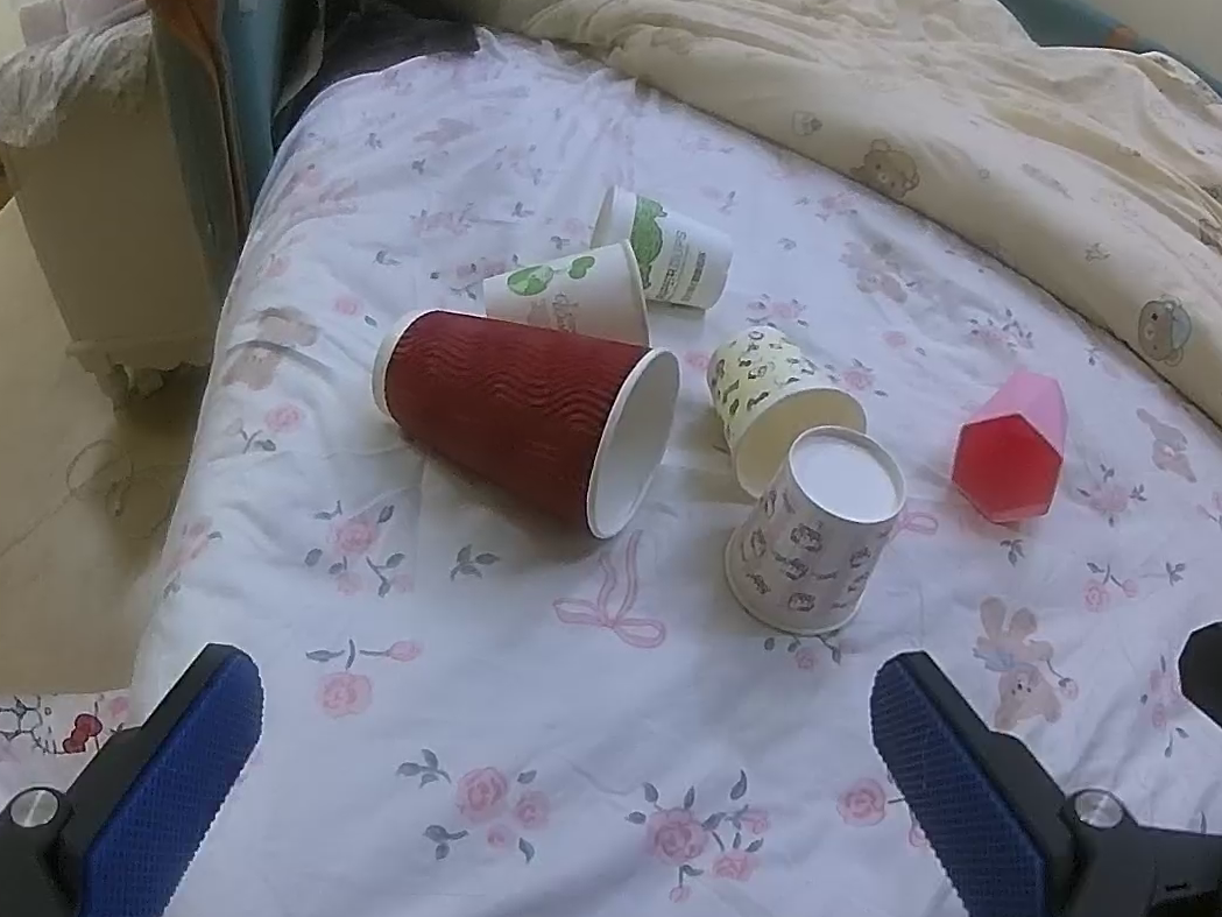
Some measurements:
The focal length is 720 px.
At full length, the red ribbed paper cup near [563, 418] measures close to 0.14 m.
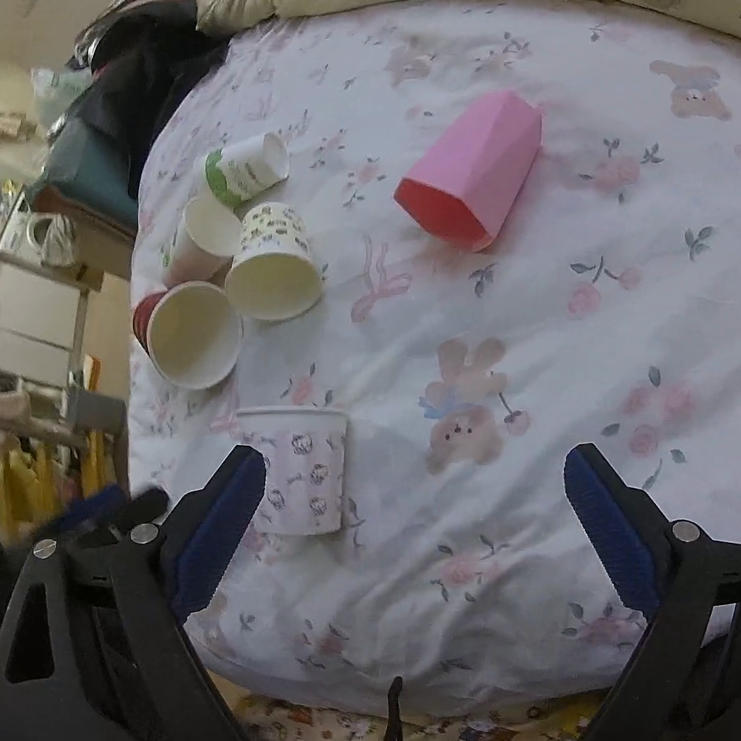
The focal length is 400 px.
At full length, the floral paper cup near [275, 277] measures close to 0.09 m.
